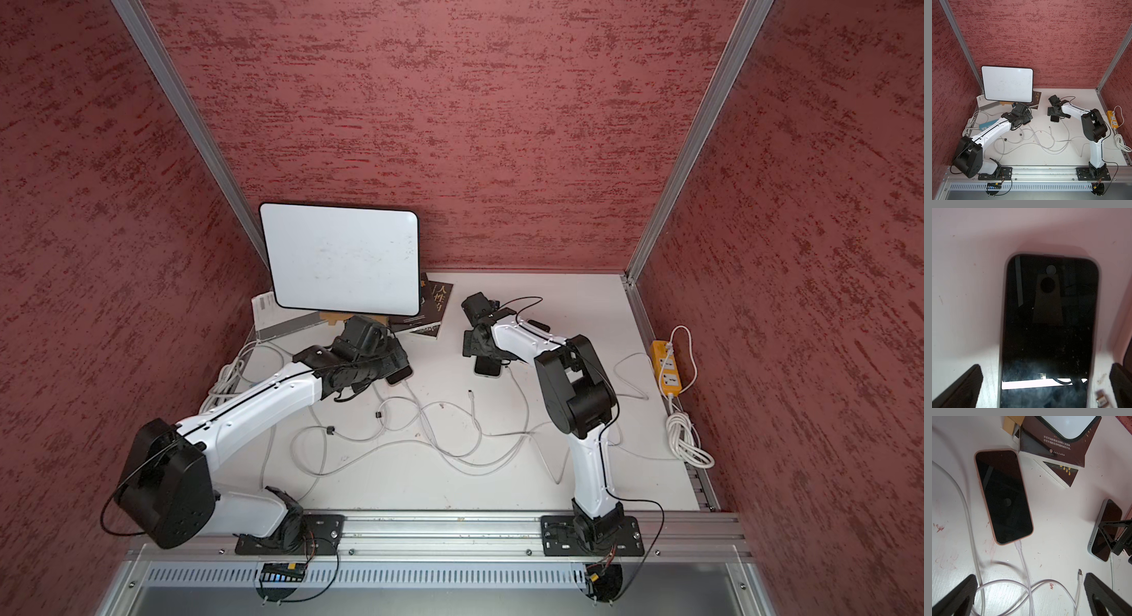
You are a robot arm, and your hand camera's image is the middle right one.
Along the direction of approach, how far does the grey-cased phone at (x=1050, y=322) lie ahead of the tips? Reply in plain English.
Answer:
2.6 centimeters or so.
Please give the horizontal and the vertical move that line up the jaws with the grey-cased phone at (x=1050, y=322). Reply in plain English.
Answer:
0.4 centimeters right and 2.0 centimeters up in the gripper's frame.
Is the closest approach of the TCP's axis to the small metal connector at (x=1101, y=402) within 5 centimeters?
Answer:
no
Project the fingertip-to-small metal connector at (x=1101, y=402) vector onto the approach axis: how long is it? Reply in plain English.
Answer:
0.6 centimeters in the pointing direction.
